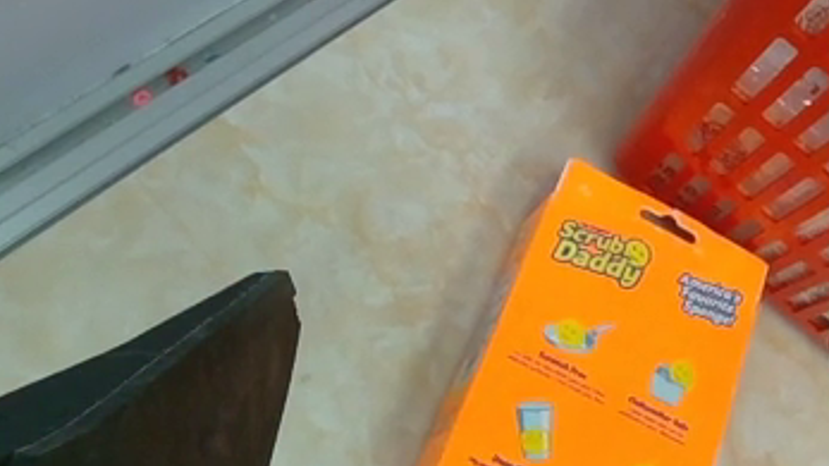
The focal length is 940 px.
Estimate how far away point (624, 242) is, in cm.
38.9
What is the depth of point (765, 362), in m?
0.443
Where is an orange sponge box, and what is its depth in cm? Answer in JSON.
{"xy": [579, 426], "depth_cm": 35.2}
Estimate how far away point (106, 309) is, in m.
0.349
